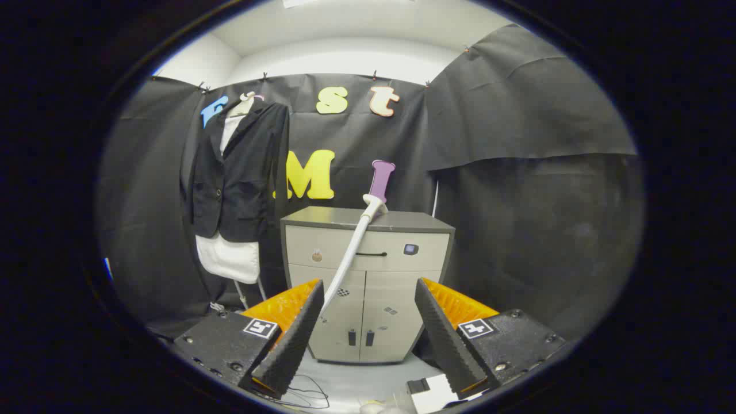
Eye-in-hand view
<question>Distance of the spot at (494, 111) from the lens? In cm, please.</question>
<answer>47</answer>
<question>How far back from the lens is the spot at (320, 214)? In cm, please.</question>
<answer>62</answer>
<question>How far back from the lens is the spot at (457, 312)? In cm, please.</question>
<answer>9</answer>
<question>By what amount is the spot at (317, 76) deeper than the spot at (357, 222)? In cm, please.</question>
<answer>38</answer>
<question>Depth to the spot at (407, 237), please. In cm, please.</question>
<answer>52</answer>
